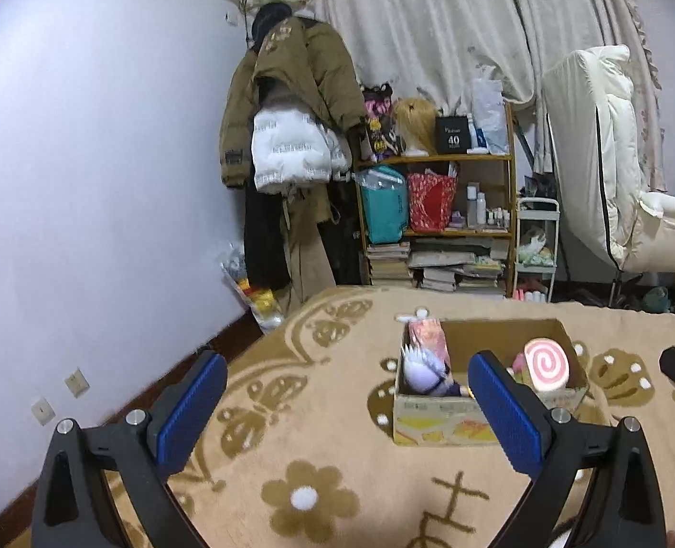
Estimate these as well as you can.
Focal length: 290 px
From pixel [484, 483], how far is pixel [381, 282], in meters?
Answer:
1.136
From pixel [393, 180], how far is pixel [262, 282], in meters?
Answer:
0.721
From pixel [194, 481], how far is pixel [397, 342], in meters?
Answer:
0.428
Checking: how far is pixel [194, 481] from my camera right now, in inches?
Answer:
11.8
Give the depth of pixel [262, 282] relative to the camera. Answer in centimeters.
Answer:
129.0
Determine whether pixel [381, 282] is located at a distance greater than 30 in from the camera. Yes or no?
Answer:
Yes
